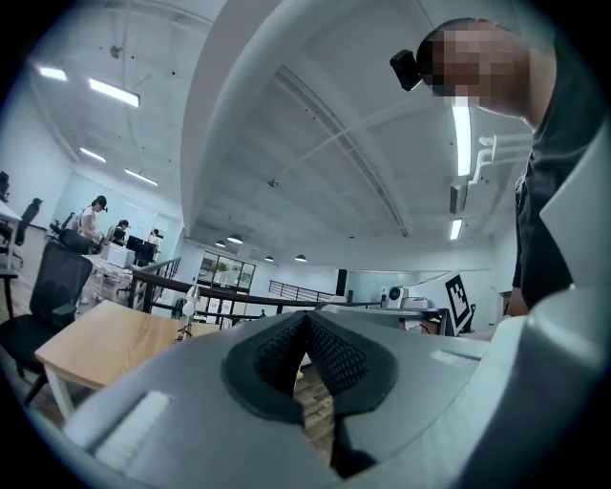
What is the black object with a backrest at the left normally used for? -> It is an office chair, normally used for sitting at a desk.
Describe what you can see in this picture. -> A gripper with dark textured fingers is in front, in a bright white office with a wooden table, a black chair, railings, ceiling lights and several people.
Find the depth of the spot at <239, 163>. A rough figure will do. -> Roughly 3.1 m.
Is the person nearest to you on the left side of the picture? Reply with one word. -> No
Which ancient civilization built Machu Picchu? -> The Inca built Machu Picchu.
How far away does the spot at <305, 276> sit from the point where this was shot? A rough figure will do. -> About 7.3 m.
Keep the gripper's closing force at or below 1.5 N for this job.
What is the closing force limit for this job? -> The closing force limit is 1.5 N.
Can you tell how far the spot at <279, 216> is from the camera? A rough figure will do. -> It's about 5.5 m away.
What's the range from the camera to the lamp at <188, 310>? A rough figure will do. -> The depth is 0.5 m.
